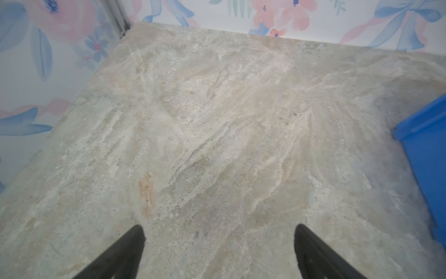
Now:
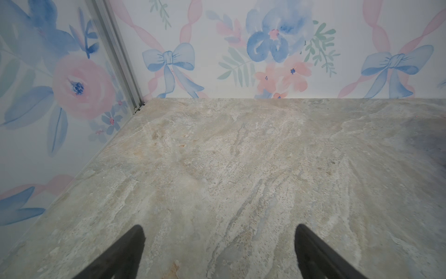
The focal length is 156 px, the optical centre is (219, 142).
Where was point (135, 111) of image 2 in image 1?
[121, 36]
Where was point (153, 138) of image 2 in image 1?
[137, 71]
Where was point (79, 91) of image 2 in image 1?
[53, 9]
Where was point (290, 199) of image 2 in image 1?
[245, 140]
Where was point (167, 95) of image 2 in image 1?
[154, 19]
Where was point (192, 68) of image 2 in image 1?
out of view
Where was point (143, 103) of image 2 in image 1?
[128, 26]
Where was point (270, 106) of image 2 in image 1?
[260, 47]
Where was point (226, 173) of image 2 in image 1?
[198, 113]
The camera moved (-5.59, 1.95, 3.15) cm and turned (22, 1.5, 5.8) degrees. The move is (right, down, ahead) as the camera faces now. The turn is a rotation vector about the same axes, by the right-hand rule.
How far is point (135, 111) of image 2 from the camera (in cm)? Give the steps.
In image 1: (121, 36)
Lens distortion: small, but non-square pixels can throw off triangulation
Depth ≈ 47.4 cm
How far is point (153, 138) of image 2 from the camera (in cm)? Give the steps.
In image 1: (137, 71)
Lens distortion: small, but non-square pixels can throw off triangulation
Depth ≈ 32.6 cm
